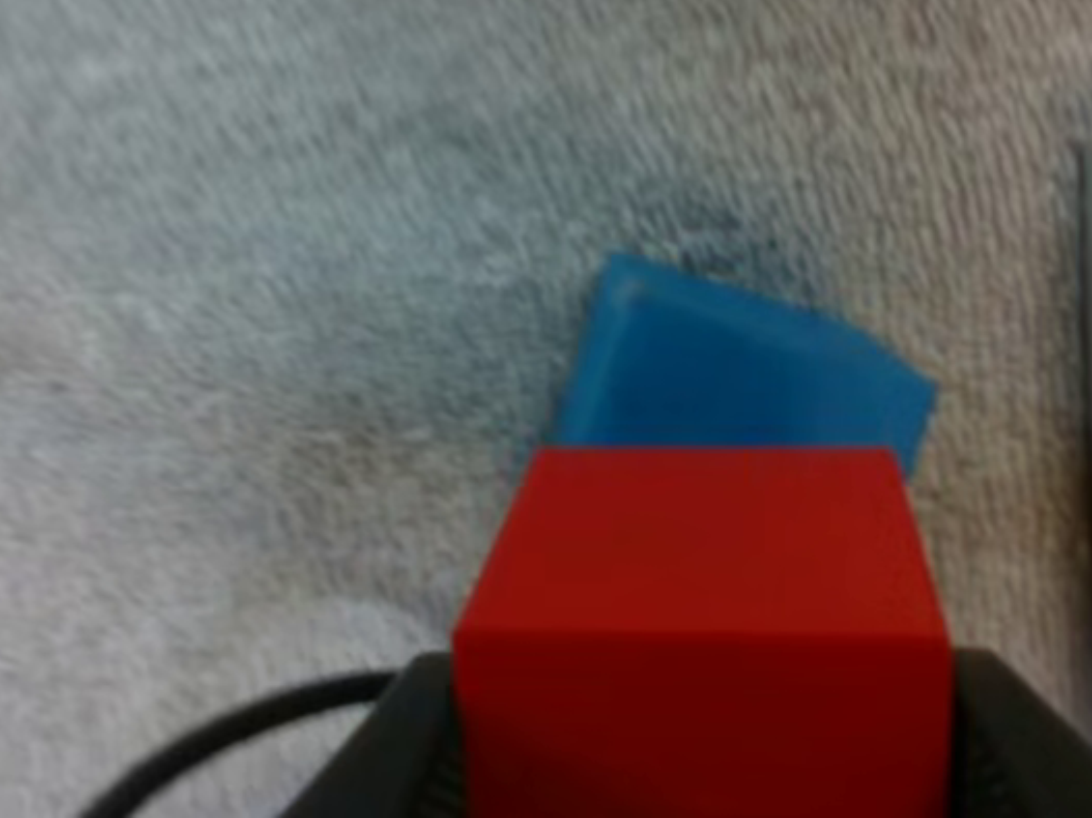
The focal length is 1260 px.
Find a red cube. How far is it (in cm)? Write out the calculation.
Pixel: (701, 632)
Edges: (456, 633), (945, 633)
Size in pixels = 945 - 456 = 489 px
Actual size: about 3.5 cm
Distance = focal length * actual size / size in pixels = 1260 * 3.5 / 489 = 9.0 cm
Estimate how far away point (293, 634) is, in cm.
18.2
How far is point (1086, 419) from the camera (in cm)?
18.3
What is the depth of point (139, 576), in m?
0.179
